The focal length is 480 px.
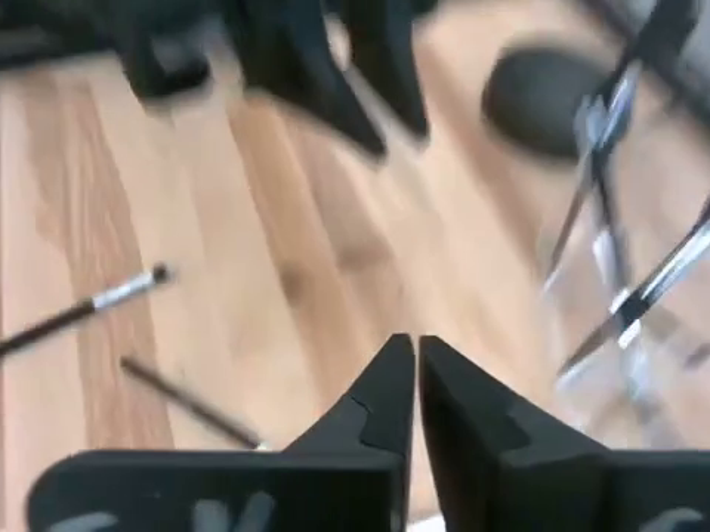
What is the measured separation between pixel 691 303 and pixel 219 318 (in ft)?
1.103

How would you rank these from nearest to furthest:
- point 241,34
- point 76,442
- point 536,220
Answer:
point 241,34, point 76,442, point 536,220

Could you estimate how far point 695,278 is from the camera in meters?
0.351

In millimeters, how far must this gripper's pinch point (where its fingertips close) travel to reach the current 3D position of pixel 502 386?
33

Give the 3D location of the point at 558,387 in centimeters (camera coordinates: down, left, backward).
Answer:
(7.9, -13.2, -30.5)

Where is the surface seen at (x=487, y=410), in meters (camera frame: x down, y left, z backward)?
(0.021, -0.019, -0.069)

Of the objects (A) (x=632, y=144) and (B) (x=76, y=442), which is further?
(A) (x=632, y=144)

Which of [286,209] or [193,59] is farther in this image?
[286,209]

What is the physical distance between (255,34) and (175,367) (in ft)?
0.667

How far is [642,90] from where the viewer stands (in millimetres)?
453

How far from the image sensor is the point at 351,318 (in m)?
0.325

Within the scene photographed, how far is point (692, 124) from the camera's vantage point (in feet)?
1.412

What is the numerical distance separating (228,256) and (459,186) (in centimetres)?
18.8

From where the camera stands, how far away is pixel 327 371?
0.305 metres

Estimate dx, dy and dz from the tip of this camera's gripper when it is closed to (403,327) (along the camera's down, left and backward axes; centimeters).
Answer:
(2.3, -1.9, -21.4)

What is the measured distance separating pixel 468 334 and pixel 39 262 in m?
0.300

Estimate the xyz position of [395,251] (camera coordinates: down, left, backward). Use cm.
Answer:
(-1.0, -3.0, -35.2)

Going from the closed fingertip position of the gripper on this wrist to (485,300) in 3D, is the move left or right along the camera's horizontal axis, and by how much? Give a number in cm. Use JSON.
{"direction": "right", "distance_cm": 7.9}

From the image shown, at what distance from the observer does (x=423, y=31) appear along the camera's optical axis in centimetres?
48.3

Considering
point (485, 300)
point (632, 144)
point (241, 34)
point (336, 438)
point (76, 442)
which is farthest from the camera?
point (632, 144)

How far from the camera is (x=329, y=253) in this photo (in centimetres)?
34.9

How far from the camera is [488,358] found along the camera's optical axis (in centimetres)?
31.4

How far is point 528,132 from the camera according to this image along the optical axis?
0.388m

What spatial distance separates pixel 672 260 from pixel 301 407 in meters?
0.228

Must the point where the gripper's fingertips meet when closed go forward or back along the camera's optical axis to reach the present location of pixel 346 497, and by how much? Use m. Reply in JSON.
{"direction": "back", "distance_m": 0.073}

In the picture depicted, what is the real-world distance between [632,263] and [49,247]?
0.427 m

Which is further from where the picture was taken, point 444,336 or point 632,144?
point 632,144
